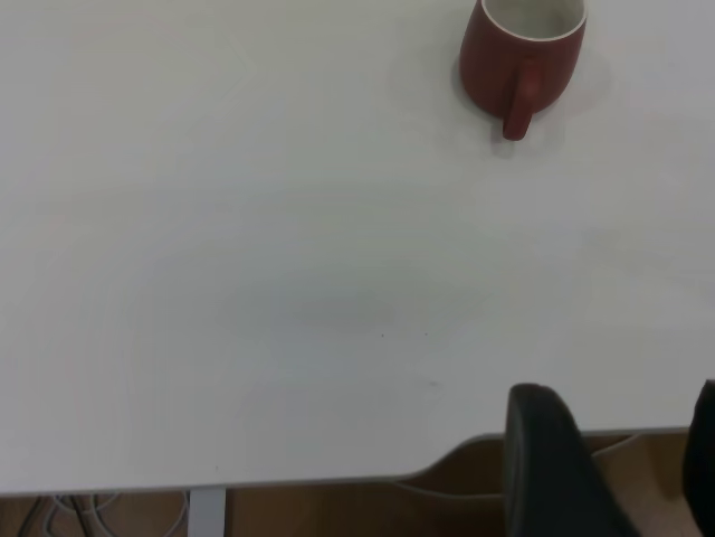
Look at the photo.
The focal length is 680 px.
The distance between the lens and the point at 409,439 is 46.1 cm.
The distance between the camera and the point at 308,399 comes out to 47.1 cm.
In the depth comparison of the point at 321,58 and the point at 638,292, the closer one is the point at 638,292.
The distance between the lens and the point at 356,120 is 57.5 cm.
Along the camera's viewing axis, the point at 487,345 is 49.1 cm out.
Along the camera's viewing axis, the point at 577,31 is 50.0 cm out.
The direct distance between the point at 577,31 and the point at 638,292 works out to 19.6 cm.
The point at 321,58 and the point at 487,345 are 29.4 cm apart.
